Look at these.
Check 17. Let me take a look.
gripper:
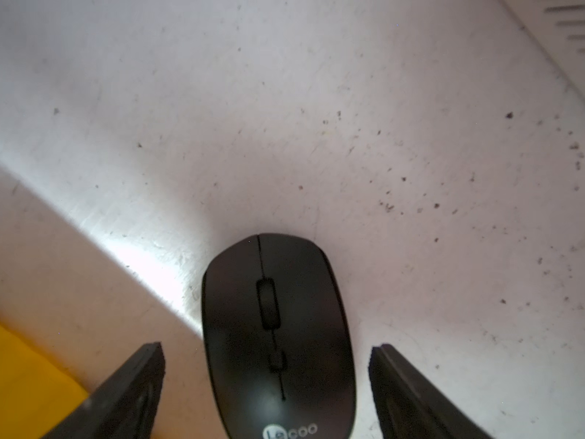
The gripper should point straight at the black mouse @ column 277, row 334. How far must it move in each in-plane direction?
Right 0.001 m, up 0.011 m.
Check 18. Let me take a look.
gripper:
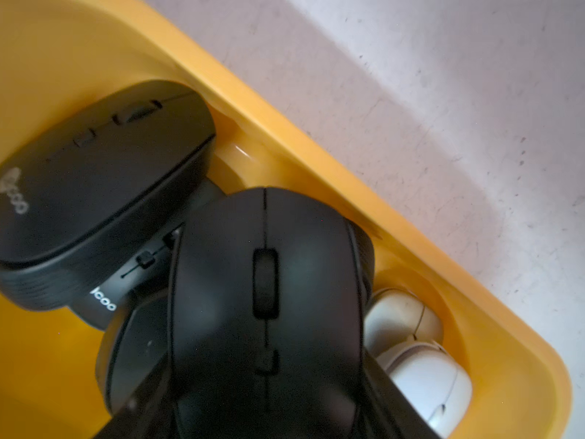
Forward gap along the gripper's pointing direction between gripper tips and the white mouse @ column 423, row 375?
0.010 m.
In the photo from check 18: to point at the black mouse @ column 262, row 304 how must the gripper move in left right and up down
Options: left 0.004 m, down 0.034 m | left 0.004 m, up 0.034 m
left 0.004 m, up 0.034 m
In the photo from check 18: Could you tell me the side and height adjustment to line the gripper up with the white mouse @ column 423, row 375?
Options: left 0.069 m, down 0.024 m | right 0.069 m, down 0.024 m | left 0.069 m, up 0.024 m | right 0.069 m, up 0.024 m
right 0.069 m, down 0.024 m
